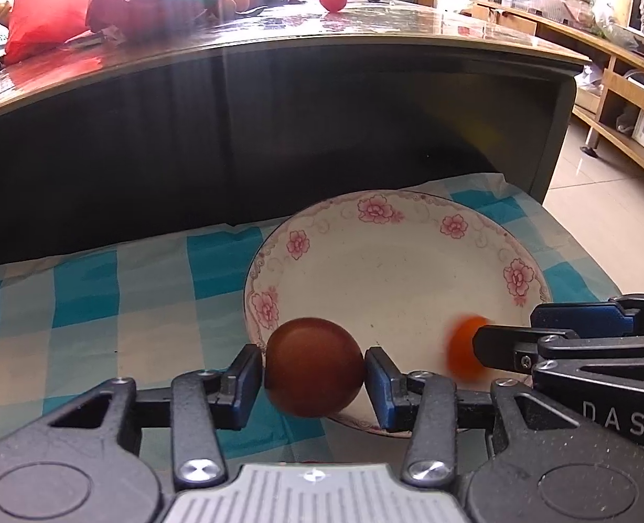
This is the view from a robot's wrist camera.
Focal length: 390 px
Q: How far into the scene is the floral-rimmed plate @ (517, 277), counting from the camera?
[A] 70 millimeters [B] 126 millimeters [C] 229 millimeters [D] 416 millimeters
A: [C]
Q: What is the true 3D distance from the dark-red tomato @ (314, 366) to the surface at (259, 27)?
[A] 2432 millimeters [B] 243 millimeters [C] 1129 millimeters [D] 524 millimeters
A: [B]
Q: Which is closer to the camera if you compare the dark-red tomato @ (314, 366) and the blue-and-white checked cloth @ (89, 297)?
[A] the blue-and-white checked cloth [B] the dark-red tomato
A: [B]
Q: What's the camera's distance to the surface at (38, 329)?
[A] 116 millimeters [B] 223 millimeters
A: [B]
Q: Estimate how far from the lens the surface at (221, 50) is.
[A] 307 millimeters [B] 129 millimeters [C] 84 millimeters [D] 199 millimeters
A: [D]
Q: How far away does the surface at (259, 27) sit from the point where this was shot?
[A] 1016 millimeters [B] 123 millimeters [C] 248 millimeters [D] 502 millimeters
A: [C]
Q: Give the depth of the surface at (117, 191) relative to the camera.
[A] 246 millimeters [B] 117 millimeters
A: [A]
